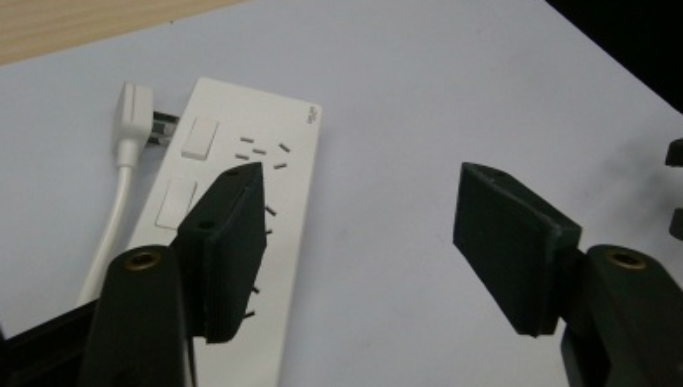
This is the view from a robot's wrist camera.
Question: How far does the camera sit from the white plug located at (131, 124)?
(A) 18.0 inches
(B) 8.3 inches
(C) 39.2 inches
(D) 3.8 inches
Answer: B

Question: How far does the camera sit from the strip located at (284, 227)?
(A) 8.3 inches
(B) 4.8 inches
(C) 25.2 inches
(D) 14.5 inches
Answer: A

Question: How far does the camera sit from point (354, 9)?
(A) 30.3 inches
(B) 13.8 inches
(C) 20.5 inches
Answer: B

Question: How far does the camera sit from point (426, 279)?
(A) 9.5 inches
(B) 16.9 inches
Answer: A

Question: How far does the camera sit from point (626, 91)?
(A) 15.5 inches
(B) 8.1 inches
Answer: A

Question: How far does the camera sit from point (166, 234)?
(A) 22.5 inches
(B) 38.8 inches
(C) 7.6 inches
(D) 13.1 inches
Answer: C

